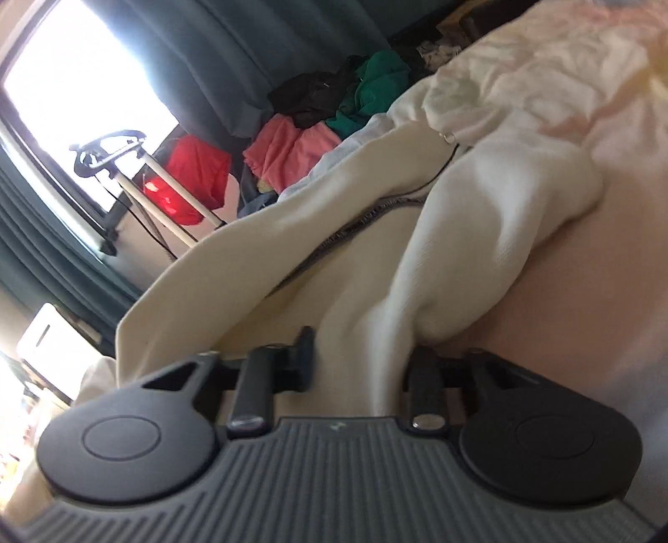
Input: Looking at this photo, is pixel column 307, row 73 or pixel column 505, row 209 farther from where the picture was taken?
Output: Pixel column 307, row 73.
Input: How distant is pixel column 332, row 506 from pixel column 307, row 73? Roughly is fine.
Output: 1.45 m.
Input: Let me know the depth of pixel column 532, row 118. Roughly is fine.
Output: 0.21 m.
